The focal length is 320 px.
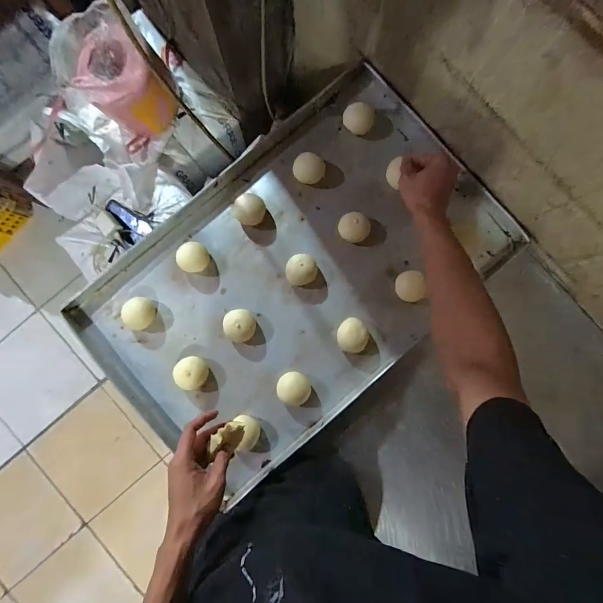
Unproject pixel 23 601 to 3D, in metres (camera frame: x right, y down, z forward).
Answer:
(-1.158, 1.252, 1.352)

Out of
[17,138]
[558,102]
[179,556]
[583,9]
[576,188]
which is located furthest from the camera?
[17,138]

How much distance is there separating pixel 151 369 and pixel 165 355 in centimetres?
3.4

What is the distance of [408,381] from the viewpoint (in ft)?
1.933

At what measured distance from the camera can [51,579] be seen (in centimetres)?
137.9

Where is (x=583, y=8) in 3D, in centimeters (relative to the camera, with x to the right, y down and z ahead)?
(19.6, -20.4, 22.6)

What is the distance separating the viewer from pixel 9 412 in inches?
52.93

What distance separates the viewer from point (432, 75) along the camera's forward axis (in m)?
0.502

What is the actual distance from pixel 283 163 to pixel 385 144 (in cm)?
20.3

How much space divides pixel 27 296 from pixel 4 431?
586 millimetres

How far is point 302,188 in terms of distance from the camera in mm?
591

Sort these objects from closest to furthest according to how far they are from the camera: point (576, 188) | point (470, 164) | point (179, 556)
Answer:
1. point (179, 556)
2. point (576, 188)
3. point (470, 164)

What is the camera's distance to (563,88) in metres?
0.387

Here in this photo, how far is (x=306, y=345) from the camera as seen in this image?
22.99 inches

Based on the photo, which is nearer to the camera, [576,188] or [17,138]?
[576,188]

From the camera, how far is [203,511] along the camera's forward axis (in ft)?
1.275

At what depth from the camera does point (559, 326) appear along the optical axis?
2.072ft

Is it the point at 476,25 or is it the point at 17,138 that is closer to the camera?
the point at 476,25

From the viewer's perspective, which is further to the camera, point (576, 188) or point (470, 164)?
point (470, 164)

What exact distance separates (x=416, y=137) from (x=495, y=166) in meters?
0.147

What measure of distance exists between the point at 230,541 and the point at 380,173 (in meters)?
0.637

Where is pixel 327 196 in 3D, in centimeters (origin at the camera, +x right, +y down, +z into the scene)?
(4.7, -19.3, 59.4)

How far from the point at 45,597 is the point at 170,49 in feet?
6.943
